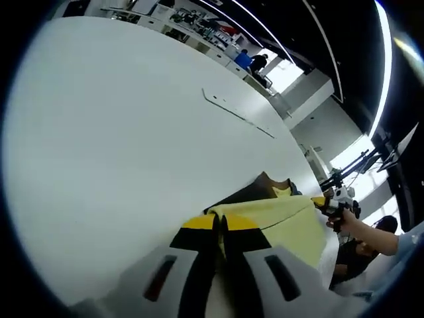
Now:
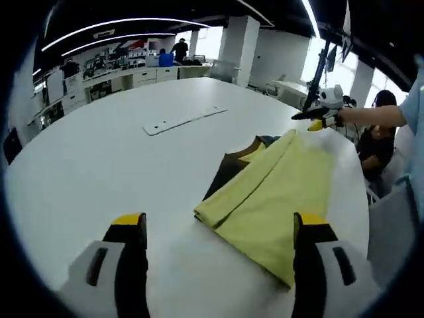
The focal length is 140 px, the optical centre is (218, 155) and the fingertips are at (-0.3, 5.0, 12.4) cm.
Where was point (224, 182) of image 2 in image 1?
[250, 198]
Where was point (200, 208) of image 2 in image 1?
[220, 209]
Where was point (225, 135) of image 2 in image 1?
[265, 156]
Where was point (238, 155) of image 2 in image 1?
[271, 183]
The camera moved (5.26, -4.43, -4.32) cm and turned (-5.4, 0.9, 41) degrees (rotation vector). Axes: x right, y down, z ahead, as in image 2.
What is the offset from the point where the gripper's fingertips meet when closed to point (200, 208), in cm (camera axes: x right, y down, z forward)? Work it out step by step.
Same point in image 1: (220, 209)
Lens distortion: small
With the camera's turn undone = (220, 209) rotated by (5.4, -0.9, -41) degrees = (247, 182)
Parallax in x = 247 - 200 = 47 px
Pixels from centre = 247 - 218 = 29 px
Depth = (focal length · move right - pixels from centre · move ahead) / parallax = (140 · 5.26 - 29 · (-4.32)) / 47 = (736.4 - (-125.28)) / 47 = 861.68 / 47 = 18.3 cm
Right of the camera ≈ -2.5 cm
Down from the camera ≈ 7.3 cm
From the fingertips = (right, down, depth) - fingertips = (-2.5, 7.3, 18.3) - (-0.3, 5.0, 12.4) = (-2.2, 2.3, 5.9) cm
Between the fingers? no
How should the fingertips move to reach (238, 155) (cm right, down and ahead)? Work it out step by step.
Same point in image 1: (271, 183)
Lens distortion: too large to triangulate
Estimated depth ≈ 28.3 cm
Right of the camera = (x - centre x) · depth / focal length = (238 - 218) · 28.3 / 140 = 4.0 cm
Down from the camera = (y - centre y) · depth / focal length = (155 - 155) · 28.3 / 140 = 0.0 cm
From the fingertips = (right, down, depth) - fingertips = (4.0, 0.0, 28.3) - (-0.3, 5.0, 12.4) = (4.3, -5.0, 15.9) cm
Between the fingers? no
